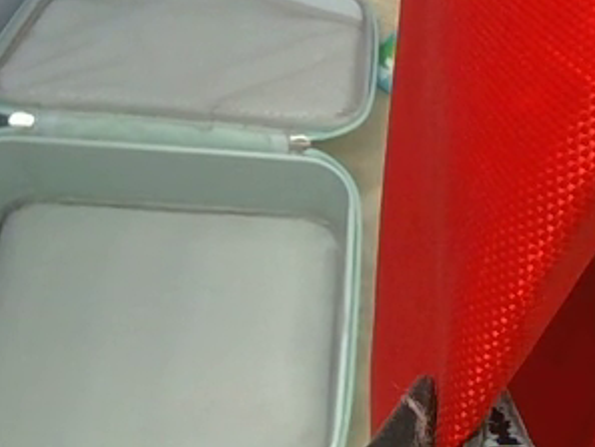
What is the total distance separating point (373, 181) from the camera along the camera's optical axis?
66.6 cm

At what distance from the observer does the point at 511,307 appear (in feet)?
0.332

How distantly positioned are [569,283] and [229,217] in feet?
1.794

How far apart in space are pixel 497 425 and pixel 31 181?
1.824ft

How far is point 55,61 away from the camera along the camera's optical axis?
64.0cm

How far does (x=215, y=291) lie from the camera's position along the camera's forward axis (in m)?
0.618

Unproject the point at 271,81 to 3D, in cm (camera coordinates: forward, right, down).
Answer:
(62.7, -1.5, -9.9)

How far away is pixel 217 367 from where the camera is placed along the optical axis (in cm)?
59.3

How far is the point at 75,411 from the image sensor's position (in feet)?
1.913

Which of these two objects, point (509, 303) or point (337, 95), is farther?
point (337, 95)

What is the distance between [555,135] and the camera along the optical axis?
0.097 metres

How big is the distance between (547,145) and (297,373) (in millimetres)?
503

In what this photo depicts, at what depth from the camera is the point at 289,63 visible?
0.649m

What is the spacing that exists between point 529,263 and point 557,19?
0.096 ft

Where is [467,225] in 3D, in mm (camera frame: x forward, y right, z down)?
(110, 22, 0)

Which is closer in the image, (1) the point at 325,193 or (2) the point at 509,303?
(2) the point at 509,303

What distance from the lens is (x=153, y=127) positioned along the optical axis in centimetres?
59.2

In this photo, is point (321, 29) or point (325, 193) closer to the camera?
point (325, 193)

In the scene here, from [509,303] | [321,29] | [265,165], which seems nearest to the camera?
[509,303]

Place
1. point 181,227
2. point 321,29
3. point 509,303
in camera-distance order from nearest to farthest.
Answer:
point 509,303
point 181,227
point 321,29

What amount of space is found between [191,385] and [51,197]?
0.169m

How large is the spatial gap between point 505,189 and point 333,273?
0.517m

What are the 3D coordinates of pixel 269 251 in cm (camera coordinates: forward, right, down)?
(63.1, -1.7, 2.0)
